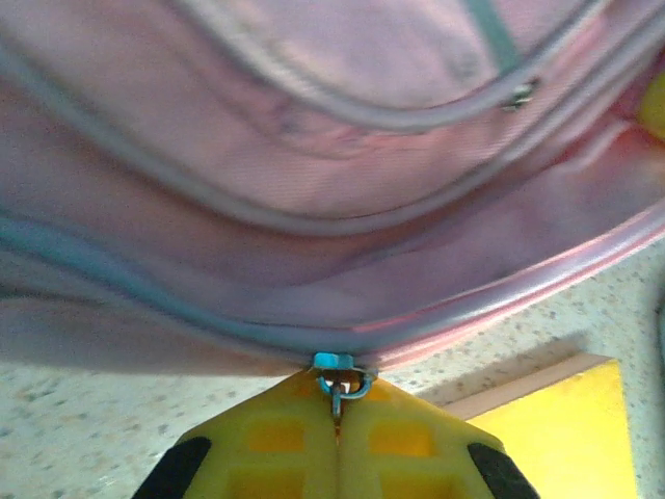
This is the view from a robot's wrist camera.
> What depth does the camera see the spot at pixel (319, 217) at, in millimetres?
The depth is 125 mm.
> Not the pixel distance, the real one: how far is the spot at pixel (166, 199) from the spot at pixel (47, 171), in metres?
It comes to 0.031 m.
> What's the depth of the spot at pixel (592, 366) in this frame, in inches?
7.0 in, roughly.
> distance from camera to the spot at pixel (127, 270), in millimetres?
Roughly 114 mm from the viewpoint.
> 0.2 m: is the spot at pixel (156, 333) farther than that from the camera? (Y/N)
N
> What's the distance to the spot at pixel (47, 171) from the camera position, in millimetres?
Approximately 109 mm.
